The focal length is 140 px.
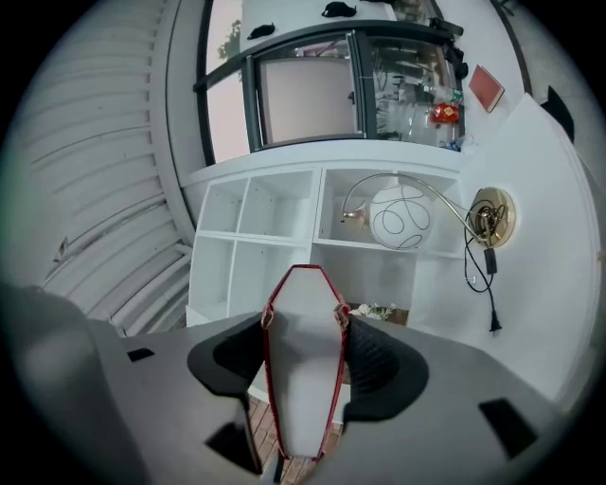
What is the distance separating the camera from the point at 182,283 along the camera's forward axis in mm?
1168

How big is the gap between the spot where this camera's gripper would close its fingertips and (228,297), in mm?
594

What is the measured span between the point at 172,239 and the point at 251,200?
1.601 metres

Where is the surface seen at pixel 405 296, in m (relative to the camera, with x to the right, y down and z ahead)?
(0.576, 0.309, 0.687)

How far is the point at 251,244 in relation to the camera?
0.677m

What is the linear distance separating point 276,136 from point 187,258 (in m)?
1.487

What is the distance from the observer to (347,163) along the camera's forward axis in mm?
669

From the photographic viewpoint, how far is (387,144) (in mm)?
560

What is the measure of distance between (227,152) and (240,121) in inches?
13.84

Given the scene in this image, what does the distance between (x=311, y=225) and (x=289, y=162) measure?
50.9cm

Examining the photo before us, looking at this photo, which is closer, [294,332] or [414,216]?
[294,332]

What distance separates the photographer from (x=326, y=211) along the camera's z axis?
1.827ft

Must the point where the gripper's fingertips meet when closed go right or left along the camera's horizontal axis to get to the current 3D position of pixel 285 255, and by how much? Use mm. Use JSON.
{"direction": "left", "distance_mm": 98}

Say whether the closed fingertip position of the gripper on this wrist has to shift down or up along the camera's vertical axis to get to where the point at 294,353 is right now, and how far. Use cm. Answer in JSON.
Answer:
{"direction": "down", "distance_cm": 3.0}

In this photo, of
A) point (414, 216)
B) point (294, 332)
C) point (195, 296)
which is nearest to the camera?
point (294, 332)

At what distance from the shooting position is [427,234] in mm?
233

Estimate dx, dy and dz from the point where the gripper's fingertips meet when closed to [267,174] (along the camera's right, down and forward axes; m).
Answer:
(-0.158, -0.354, 0.491)

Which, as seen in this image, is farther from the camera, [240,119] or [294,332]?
[240,119]

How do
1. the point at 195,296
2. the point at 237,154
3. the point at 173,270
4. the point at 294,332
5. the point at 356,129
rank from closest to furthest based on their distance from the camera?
1. the point at 294,332
2. the point at 195,296
3. the point at 356,129
4. the point at 173,270
5. the point at 237,154

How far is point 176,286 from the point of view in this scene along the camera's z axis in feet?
3.651

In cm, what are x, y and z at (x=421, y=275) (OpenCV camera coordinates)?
(53.9, 15.4, 54.1)

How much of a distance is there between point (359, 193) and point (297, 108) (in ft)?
3.322

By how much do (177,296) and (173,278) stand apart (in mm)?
217

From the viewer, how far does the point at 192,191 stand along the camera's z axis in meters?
1.236

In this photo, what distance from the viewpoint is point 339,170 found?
1.645ft

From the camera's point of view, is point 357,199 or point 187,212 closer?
point 357,199

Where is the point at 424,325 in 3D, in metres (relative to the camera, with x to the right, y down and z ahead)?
(0.508, 0.353, 0.447)
